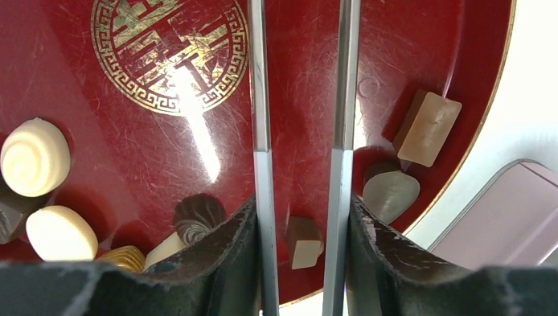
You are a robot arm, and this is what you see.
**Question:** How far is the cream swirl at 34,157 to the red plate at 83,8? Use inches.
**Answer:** About 2.8 in, straight-line.

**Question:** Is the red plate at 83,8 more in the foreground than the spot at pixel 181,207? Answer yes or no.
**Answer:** yes

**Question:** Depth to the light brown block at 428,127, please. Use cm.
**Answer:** The light brown block at 428,127 sits about 16.7 cm away.

